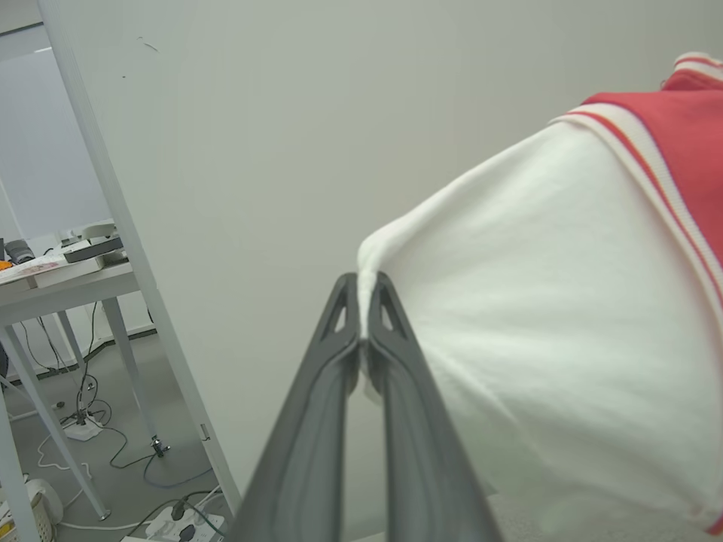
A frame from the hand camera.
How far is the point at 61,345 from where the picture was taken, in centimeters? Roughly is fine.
197 centimeters
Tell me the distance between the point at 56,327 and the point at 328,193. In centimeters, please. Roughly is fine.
220 centimeters
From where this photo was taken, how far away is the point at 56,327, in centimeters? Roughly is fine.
194 centimeters
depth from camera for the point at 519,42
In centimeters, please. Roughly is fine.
49 centimeters
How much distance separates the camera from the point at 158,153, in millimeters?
495 millimeters
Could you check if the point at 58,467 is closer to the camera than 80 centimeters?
no
